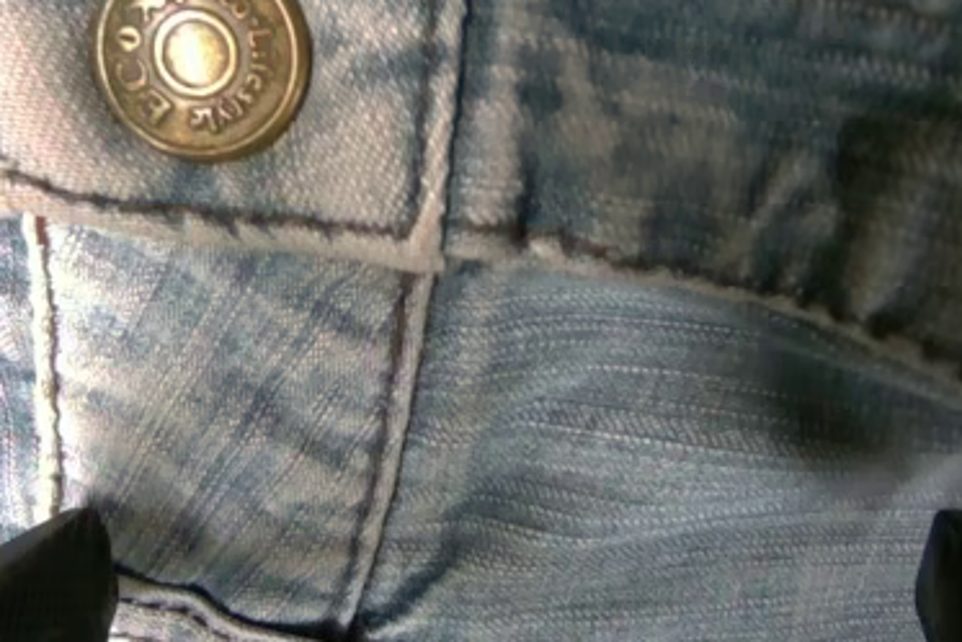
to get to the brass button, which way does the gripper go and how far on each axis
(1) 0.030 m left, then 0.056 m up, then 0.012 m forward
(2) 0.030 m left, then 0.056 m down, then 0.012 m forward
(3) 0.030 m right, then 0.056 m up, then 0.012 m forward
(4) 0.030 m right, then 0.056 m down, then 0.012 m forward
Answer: (1)
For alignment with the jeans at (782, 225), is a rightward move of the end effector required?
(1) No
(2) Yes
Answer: (2)
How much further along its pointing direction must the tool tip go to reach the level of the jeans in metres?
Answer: 0.013 m
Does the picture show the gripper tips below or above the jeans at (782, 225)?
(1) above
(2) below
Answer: (2)
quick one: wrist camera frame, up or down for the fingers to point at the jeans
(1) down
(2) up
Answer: (2)
